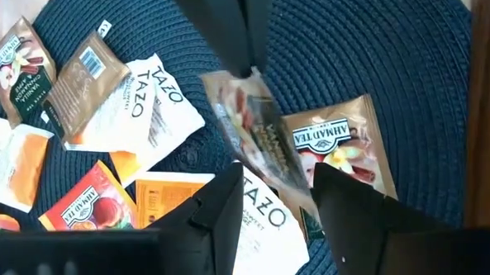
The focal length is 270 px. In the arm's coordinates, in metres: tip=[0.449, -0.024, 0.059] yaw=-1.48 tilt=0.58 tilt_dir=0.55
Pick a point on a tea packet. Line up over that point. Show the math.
Tea packet: pixel (22, 69)
Going straight down, the gripper lands at: (301, 170)
Gap right in the image ≈ -0.232 m
Gap up in the image ≈ 0.083 m
Image right, in the arm's axes = (cos(yaw), sin(yaw)) = (cos(-1.48), sin(-1.48)) = (0.091, -0.996)
Image up, in the arm's axes = (-sin(yaw), cos(yaw)) = (0.996, 0.091)
Move = gap right · image right + gap up · image up = -0.232 · (0.091, -0.996) + 0.083 · (0.996, 0.091) = (0.062, 0.239) m
New position = tip + move = (0.449, -0.024) + (0.062, 0.239) = (0.511, 0.215) m
Length of the move = √(0.062² + 0.239²) = 0.247 m
Already lined up (within 0.02 m)? 0.247 ≥ 0.02, so no
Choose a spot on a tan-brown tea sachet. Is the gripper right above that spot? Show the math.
Tan-brown tea sachet: pixel (93, 72)
Going straight down, the gripper lands at: (301, 170)
Gap right in the image ≈ -0.152 m
Gap up in the image ≈ 0.073 m
Image right, in the arm's axes = (cos(yaw), sin(yaw)) = (cos(-1.48), sin(-1.48)) = (0.091, -0.996)
Image up, in the arm's axes = (-sin(yaw), cos(yaw)) = (0.996, 0.091)
Move = gap right · image right + gap up · image up = -0.152 · (0.091, -0.996) + 0.073 · (0.996, 0.091) = (0.059, 0.158) m
New position = tip + move = (0.449, -0.024) + (0.059, 0.158) = (0.508, 0.134) m
Length of the move = √(0.059² + 0.158²) = 0.169 m
Lined up (within 0.02 m)? 0.169 ≥ 0.02, so no
